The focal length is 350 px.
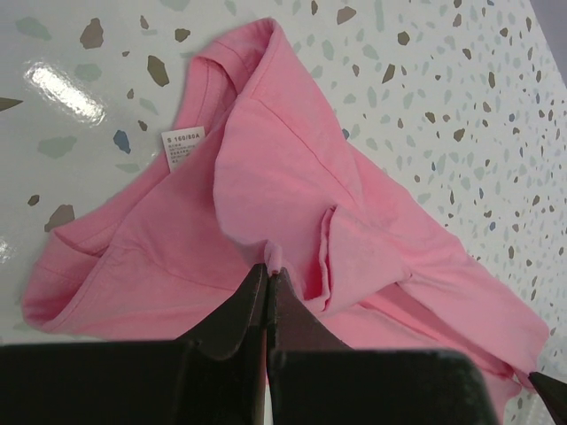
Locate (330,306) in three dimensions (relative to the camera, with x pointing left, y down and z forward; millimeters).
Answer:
(-31, 69, 259)

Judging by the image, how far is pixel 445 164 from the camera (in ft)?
1.36

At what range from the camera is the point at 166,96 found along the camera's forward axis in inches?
9.61

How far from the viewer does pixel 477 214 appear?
0.46m

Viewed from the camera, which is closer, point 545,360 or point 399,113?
point 399,113

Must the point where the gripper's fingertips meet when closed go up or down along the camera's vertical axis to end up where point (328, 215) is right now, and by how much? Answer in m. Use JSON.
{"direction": "up", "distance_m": 0.024}

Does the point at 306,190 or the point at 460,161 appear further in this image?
the point at 460,161

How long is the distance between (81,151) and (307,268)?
17.0 centimetres

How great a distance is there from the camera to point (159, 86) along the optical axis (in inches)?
9.50

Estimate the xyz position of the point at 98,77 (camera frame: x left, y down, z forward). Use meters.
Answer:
(0.123, -0.089, 0.222)

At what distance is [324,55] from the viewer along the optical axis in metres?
0.31

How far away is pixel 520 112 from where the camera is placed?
49.8 cm

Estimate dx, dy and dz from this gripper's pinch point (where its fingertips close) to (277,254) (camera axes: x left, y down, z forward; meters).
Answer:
(-0.003, -0.007, 0.007)

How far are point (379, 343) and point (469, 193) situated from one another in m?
0.23

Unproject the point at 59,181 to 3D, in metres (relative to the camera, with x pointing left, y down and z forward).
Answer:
(0.144, -0.021, 0.215)

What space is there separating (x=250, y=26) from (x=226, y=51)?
0.108ft

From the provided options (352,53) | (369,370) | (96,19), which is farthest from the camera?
(352,53)

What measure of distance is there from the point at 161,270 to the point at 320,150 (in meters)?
0.16

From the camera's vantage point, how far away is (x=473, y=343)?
44.7 centimetres

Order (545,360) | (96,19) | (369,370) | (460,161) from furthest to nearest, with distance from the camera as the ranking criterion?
(545,360) > (460,161) > (96,19) > (369,370)

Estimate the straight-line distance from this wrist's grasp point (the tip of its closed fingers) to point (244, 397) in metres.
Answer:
0.09

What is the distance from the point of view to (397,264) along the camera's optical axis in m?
0.32

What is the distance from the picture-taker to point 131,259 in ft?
0.74

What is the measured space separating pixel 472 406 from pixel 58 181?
0.25 metres

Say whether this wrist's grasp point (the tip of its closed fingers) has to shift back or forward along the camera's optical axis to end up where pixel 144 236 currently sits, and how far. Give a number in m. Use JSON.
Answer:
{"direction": "forward", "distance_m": 0.087}

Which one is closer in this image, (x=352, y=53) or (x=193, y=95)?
(x=193, y=95)

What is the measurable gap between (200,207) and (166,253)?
40 millimetres
